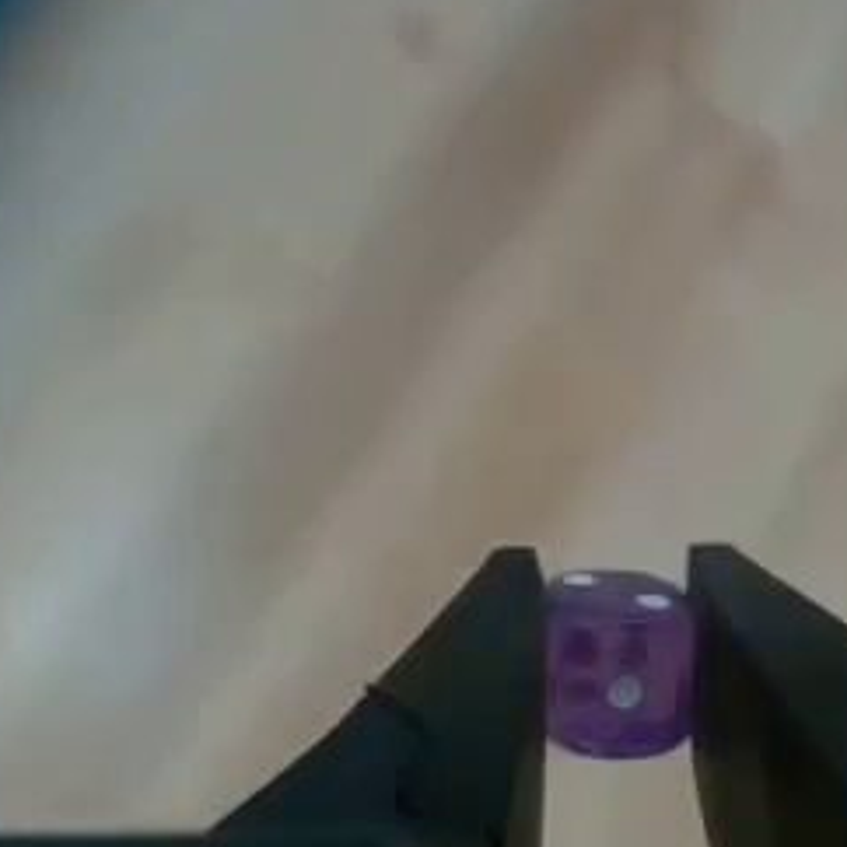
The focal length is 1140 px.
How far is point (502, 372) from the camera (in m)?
0.277
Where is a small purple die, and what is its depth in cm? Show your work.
Pixel: (621, 617)
Edge pixels: (621, 572), (621, 757)
Size in the image = 757 − 572 = 185 px
Real size ≈ 1.7 cm
Distance from the camera = focal length × real size / size in the image = 1140 × 1.7 / 185 = 10.5 cm
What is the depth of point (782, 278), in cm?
29.2
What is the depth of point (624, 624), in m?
0.100
